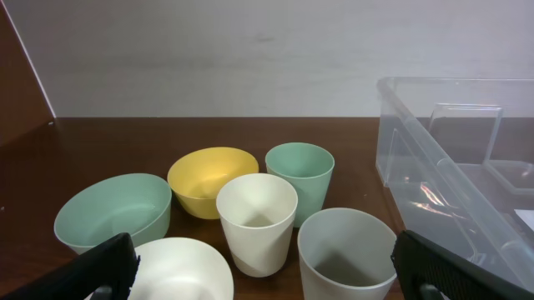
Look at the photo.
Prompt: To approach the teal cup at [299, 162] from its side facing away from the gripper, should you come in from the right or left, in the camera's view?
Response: right

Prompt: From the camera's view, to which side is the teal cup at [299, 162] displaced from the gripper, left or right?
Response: right

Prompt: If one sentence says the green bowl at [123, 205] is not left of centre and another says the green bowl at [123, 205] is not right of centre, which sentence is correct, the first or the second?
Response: the second

